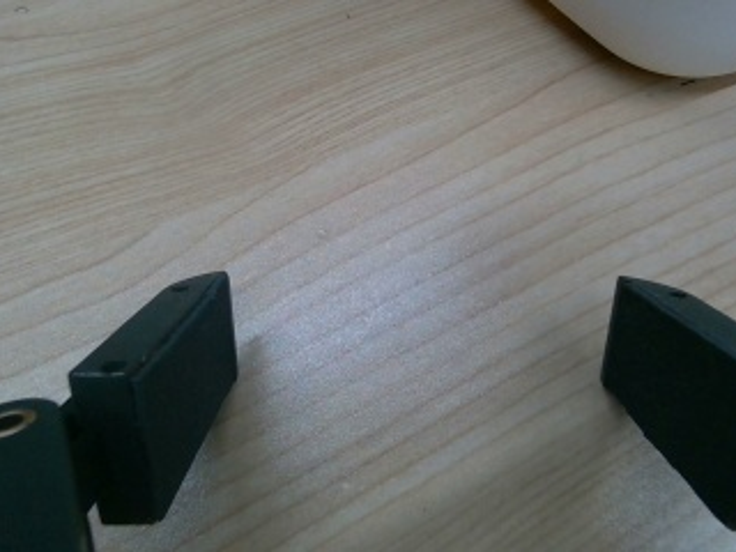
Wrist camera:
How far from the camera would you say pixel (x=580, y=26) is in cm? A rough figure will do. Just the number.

14

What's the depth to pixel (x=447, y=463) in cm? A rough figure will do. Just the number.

10

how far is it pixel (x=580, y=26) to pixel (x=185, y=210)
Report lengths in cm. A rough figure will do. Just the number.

12

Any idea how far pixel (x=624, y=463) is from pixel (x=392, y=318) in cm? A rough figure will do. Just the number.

5

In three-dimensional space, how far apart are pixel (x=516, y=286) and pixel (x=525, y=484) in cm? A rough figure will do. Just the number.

4

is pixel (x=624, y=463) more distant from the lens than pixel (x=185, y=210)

Nope

